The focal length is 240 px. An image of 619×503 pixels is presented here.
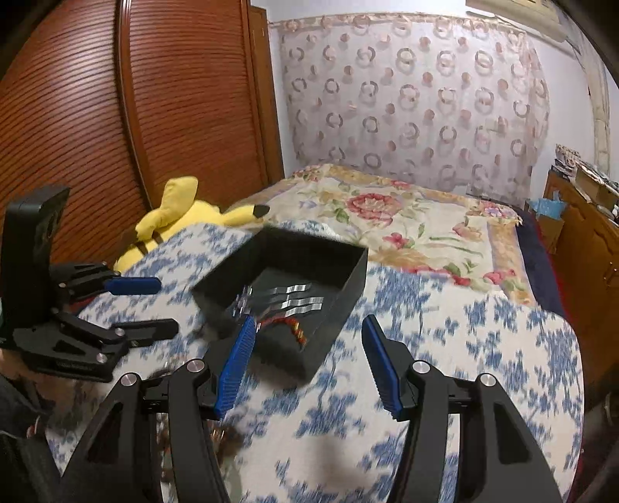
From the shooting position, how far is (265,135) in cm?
123.2

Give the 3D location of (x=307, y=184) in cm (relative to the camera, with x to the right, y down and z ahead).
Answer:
(-0.3, -40.0, 121.1)

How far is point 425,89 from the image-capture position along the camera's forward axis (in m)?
1.298

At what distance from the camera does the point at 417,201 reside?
1.052m

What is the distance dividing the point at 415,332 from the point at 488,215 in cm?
107.5

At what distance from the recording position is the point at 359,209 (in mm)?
1023

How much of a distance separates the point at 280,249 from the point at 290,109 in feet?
7.097

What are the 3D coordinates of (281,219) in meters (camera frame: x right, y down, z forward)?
(-0.106, -0.166, 0.936)

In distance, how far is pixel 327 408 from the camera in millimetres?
163

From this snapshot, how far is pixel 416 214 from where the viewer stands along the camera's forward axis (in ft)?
3.162

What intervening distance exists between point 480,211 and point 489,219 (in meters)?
0.078

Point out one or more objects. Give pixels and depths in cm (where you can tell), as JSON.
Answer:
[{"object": "bed", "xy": [406, 224], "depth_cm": 89.9}, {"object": "bracelet", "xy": [298, 332]}, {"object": "comb", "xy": [303, 301], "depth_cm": 25.6}]

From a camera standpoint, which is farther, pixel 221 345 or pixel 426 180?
pixel 426 180

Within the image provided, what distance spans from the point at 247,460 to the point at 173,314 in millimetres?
193

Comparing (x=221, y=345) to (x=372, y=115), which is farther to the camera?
(x=372, y=115)

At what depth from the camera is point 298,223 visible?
799 mm

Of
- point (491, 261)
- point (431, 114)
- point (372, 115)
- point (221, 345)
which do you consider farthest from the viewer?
point (372, 115)

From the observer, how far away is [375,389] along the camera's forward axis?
6.70 inches
